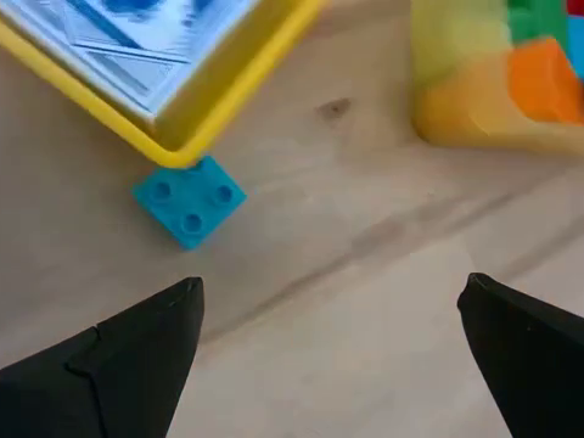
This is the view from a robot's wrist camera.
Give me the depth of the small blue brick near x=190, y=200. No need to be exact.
Close to 15 cm.
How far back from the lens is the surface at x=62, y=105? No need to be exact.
Maybe 16 cm.
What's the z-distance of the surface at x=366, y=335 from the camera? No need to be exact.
Looks like 20 cm.
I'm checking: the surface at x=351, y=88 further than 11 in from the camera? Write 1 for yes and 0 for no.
0
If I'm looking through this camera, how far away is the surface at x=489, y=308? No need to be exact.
Estimated at 9 cm.
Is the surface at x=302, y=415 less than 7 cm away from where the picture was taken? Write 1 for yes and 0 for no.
0
